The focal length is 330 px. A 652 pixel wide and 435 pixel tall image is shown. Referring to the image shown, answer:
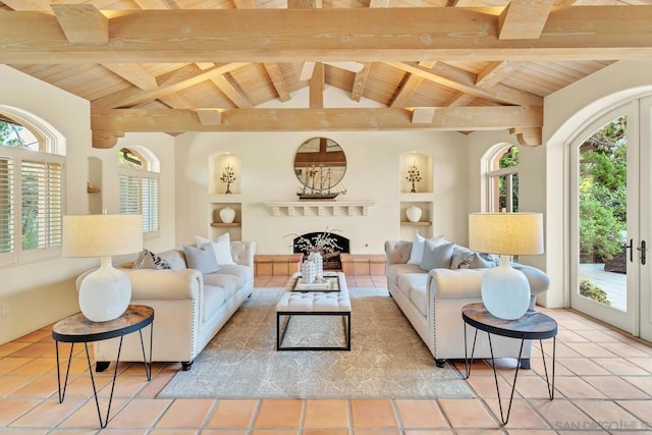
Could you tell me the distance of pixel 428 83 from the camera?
504 cm

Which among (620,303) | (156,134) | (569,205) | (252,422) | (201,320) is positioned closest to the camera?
(252,422)

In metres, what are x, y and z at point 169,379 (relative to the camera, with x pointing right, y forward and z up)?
(-1.17, 2.46, -1.22)

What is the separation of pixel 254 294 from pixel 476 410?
11.1 ft

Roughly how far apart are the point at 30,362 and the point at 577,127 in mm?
6123

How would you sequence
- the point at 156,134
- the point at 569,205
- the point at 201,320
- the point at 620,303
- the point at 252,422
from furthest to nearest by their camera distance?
1. the point at 156,134
2. the point at 569,205
3. the point at 620,303
4. the point at 201,320
5. the point at 252,422

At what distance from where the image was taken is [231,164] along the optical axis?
704cm

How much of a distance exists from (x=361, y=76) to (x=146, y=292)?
432cm

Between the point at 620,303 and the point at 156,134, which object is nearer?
the point at 620,303

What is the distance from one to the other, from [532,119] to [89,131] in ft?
18.9

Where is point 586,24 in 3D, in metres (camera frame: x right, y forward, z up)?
(1.81, 2.28, 1.34)

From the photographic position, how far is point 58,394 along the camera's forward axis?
2258 mm

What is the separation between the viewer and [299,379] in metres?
2.45

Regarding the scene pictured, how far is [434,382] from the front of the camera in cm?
239

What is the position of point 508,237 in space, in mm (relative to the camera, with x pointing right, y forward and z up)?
(1200, 2154, -134)

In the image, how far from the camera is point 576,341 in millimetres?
3125

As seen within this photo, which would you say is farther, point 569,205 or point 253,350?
point 569,205

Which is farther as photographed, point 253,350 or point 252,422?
point 253,350

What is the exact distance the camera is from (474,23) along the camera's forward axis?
7.56ft

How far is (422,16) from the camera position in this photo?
7.59 feet

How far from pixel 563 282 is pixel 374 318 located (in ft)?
8.46

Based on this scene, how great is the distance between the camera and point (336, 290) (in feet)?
11.5

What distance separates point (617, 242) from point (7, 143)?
6.45 meters
